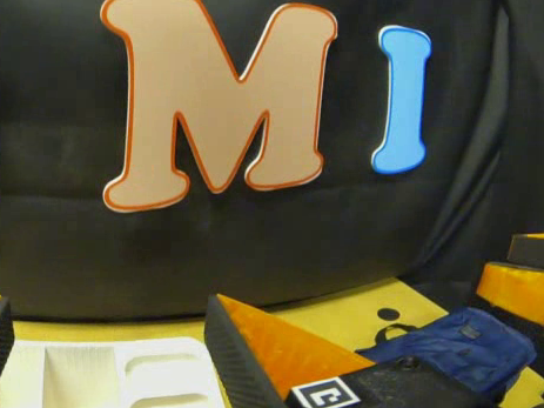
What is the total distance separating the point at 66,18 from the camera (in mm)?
304

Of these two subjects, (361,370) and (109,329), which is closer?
(361,370)

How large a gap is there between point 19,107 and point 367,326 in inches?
29.86

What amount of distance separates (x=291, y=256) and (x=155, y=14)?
45.2 cm

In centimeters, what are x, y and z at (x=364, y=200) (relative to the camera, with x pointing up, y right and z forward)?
(0.2, 16.2, 63.8)

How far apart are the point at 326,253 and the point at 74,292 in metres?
0.411

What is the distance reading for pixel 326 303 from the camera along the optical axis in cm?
80.7

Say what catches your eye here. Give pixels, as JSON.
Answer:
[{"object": "blue schoolbag", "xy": [461, 348]}]

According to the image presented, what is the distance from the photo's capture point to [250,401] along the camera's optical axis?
0.332 feet

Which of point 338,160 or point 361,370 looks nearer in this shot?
point 361,370

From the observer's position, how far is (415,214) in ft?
2.405

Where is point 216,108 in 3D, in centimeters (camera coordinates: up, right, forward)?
(12.4, -6.1, 42.1)

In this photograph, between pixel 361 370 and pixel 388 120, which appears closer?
pixel 361 370

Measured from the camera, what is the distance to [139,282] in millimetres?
514

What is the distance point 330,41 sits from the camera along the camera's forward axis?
1.542 feet

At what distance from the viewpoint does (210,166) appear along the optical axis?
0.453 m

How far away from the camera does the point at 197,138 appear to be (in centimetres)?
42.5

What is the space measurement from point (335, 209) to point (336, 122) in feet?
0.521
